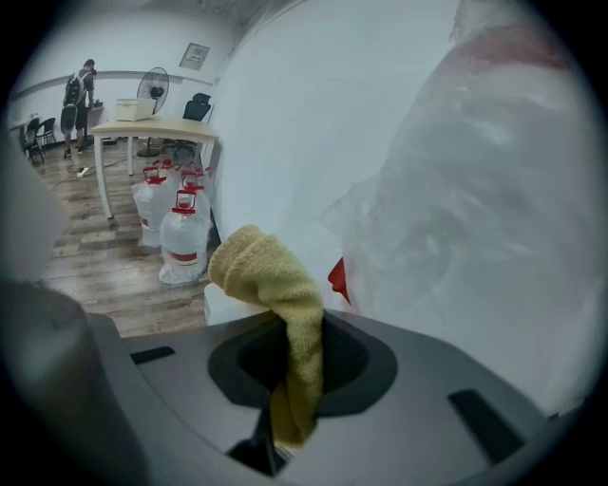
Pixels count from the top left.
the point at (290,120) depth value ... 412 millimeters
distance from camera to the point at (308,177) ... 370 millimeters
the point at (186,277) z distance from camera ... 716 millimeters
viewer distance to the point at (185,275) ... 709 millimeters
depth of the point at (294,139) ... 404 millimeters
